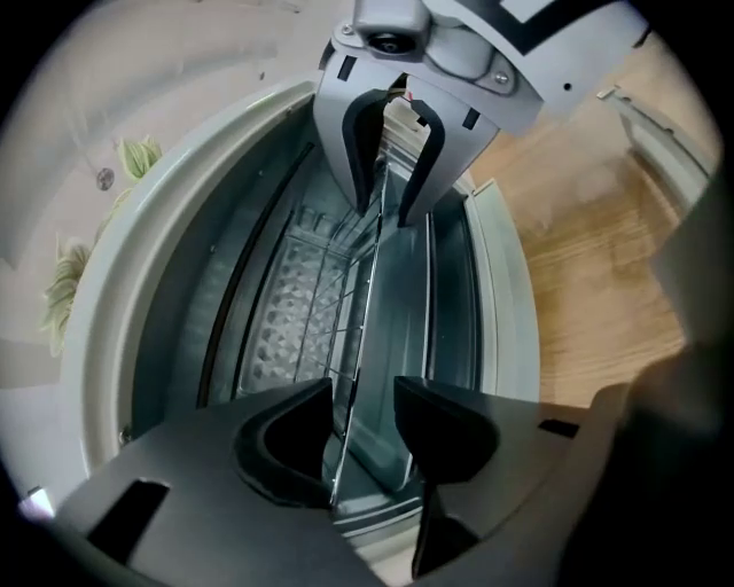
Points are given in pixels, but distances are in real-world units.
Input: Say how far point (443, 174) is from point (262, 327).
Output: 29.1 centimetres
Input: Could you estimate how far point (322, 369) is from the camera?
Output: 27.5 centimetres
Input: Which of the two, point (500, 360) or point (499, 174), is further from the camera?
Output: Point (499, 174)
